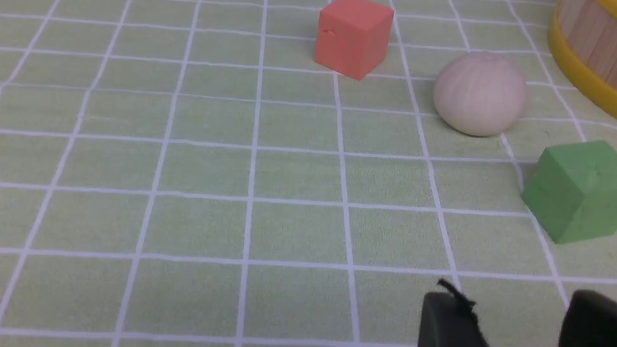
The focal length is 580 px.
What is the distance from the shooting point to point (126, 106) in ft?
1.07

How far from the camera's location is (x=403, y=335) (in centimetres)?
23.9

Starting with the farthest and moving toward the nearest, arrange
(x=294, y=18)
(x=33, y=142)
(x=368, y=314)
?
(x=294, y=18)
(x=33, y=142)
(x=368, y=314)

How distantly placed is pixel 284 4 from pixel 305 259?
0.790 feet

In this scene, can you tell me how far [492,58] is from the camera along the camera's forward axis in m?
0.34

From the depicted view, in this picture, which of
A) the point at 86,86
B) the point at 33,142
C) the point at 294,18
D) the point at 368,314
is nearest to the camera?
the point at 368,314

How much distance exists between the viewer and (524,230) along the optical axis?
29.3cm

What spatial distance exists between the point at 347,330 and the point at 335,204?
72 millimetres

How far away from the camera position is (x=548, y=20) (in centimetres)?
46.9

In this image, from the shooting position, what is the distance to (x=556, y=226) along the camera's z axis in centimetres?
28.8

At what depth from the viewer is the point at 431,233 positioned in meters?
0.28

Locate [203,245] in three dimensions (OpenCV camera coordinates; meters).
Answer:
(-0.047, 0.033, 0.260)

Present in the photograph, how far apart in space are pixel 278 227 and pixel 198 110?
99mm

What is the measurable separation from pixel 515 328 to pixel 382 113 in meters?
0.15

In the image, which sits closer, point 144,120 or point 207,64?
point 144,120

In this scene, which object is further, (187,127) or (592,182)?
(187,127)

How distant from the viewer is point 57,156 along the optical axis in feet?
0.95

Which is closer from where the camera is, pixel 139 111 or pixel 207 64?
pixel 139 111

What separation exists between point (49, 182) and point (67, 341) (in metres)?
0.09

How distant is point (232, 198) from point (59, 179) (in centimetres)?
8.4

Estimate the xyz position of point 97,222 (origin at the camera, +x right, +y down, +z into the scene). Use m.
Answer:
(-0.096, 0.023, 0.262)

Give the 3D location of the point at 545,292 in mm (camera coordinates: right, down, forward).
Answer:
(107, 54, 265)

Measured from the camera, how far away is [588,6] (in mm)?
378
